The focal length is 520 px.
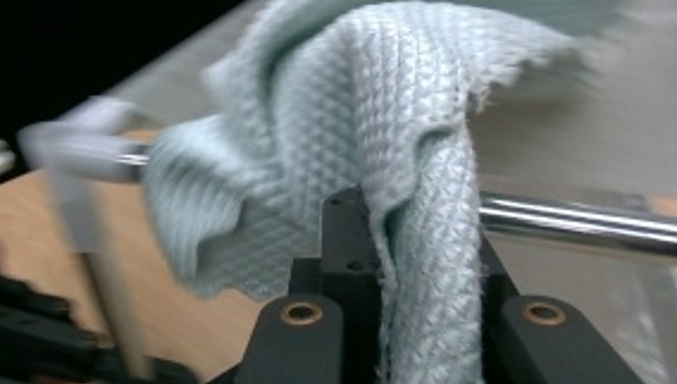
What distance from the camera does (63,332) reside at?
0.197m

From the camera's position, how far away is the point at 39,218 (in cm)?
41.9

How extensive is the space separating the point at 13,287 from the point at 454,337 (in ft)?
0.658

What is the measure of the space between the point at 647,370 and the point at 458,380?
0.298m

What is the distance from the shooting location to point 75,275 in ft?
1.200

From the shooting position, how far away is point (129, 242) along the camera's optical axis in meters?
0.397

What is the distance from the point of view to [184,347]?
31.7 centimetres

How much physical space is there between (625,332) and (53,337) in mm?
321

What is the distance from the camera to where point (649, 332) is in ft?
1.064

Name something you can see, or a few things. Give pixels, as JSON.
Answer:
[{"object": "cloth", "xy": [406, 156]}]

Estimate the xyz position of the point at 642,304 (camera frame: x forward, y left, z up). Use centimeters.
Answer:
(34.4, -20.7, -7.6)

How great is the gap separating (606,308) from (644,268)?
0.195ft

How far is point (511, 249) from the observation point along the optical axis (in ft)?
1.281

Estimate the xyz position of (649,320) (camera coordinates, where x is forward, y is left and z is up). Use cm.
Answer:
(33.3, -20.5, -8.5)

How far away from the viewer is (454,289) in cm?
7.3
